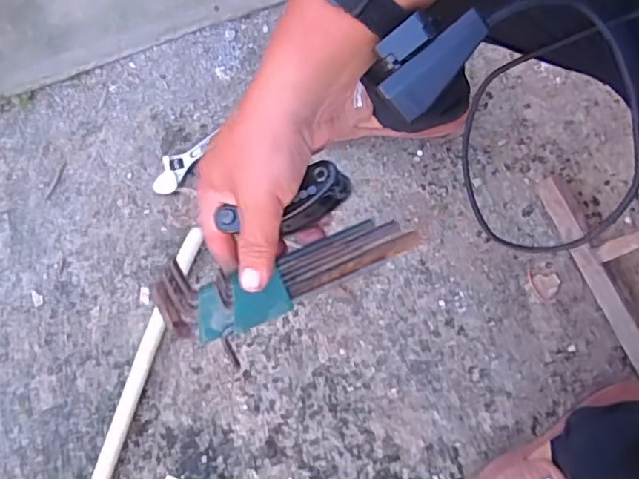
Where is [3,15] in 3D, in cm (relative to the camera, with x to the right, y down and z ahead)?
(-46.7, -33.1, 80.5)

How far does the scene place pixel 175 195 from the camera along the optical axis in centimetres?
77.9

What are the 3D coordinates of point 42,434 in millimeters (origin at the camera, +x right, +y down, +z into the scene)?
(-328, 223, 735)

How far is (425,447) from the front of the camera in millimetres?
731

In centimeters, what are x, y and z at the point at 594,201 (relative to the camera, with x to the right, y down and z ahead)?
(36.6, -5.5, 77.3)

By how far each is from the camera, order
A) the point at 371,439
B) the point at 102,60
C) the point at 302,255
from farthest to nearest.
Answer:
the point at 102,60, the point at 371,439, the point at 302,255

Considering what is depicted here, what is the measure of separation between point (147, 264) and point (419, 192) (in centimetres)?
37.0

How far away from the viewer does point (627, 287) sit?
75.6 cm

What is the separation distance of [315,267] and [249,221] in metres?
0.074

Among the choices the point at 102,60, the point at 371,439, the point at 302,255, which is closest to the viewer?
the point at 302,255

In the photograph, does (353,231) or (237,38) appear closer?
(353,231)

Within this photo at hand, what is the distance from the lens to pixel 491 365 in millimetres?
747

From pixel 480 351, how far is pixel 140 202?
1.580 ft

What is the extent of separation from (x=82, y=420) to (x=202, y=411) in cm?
14.2

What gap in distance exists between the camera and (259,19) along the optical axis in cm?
82.9

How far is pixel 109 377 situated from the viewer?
2.452 feet

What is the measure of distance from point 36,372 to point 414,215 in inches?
20.11

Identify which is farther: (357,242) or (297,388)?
(297,388)

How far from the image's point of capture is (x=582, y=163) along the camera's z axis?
781 millimetres

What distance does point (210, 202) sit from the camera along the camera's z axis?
38.1 cm

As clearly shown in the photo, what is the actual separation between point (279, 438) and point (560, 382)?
1.126ft

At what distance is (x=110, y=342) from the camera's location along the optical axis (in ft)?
2.481
